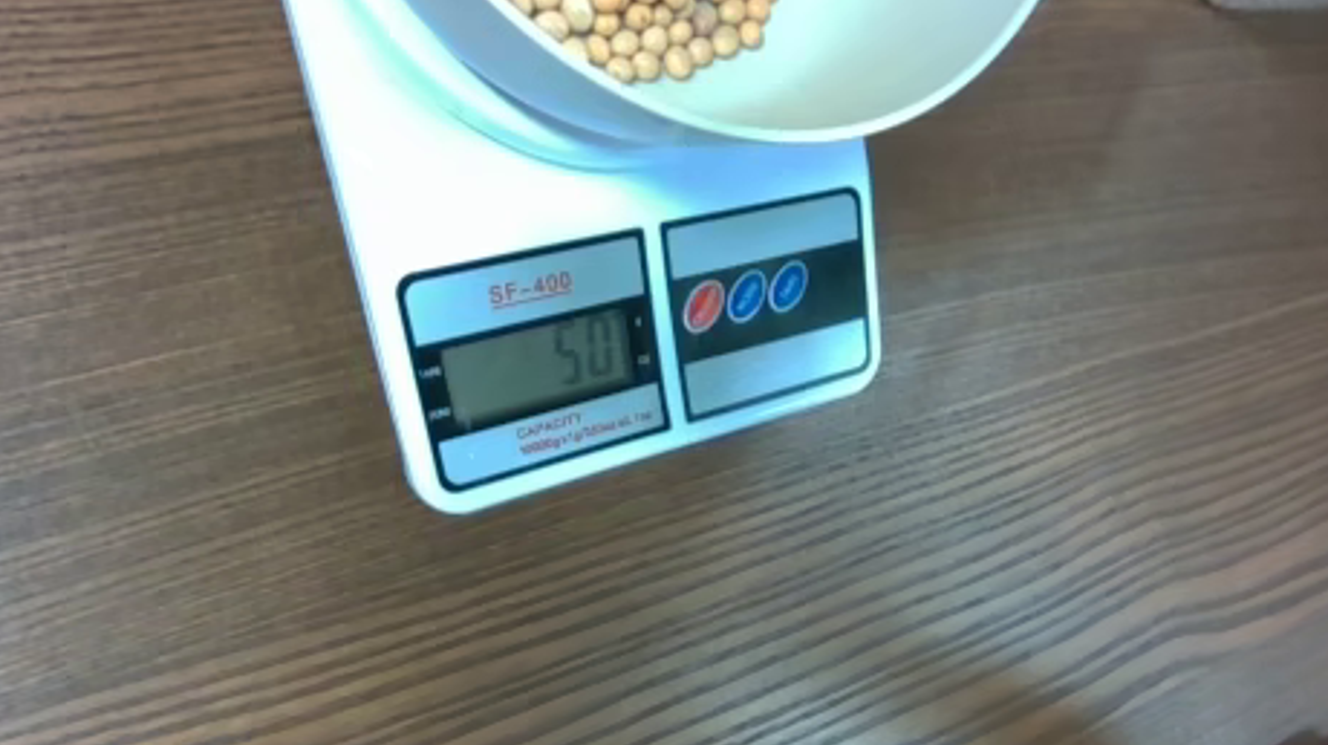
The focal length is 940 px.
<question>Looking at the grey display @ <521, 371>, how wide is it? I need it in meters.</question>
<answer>It measures about 0.020 meters.</answer>
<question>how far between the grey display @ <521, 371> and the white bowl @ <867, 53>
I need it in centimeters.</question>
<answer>I get 11.1 centimeters.</answer>
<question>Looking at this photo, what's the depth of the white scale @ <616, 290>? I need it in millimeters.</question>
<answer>The camera is 248 millimeters from the white scale @ <616, 290>.</answer>
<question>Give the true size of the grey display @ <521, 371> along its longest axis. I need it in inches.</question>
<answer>Around 2.0 inches long.</answer>
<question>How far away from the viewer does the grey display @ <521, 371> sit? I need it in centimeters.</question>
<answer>Maybe 24.2 centimeters.</answer>
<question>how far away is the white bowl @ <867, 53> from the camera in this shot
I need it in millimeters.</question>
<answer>Roughly 213 millimeters.</answer>
